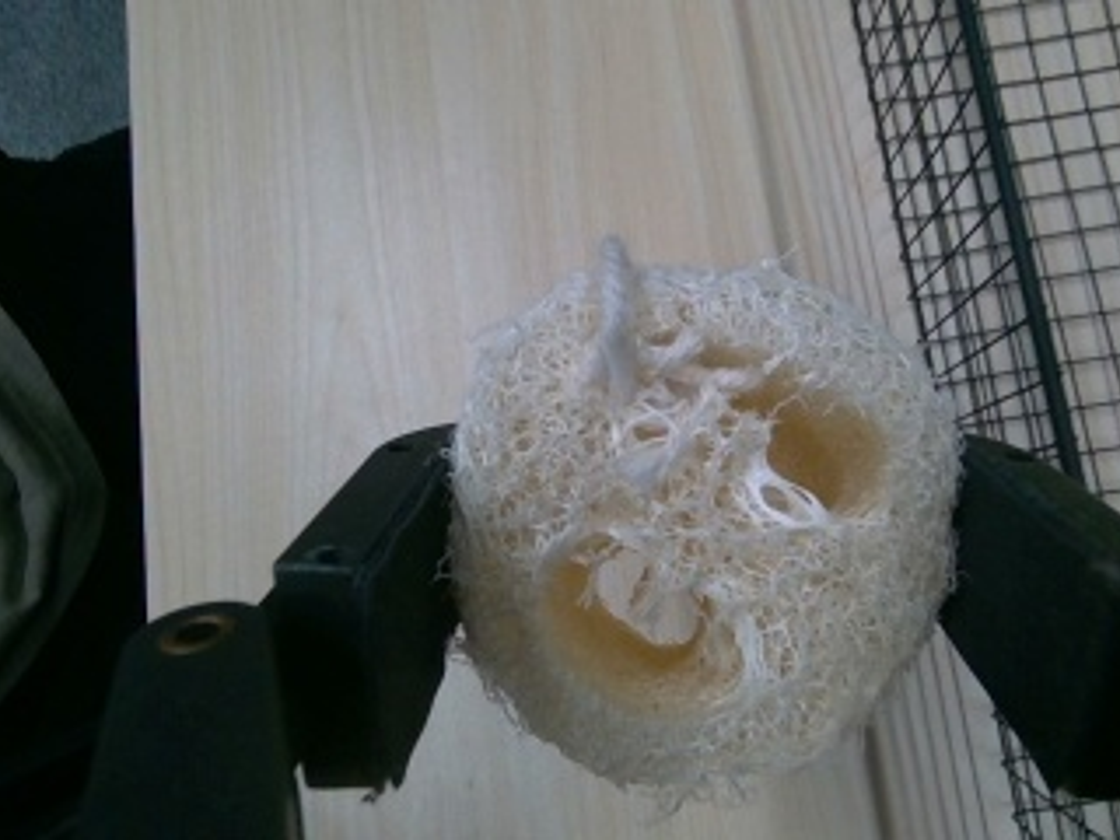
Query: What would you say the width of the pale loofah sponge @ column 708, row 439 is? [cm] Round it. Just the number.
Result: 5
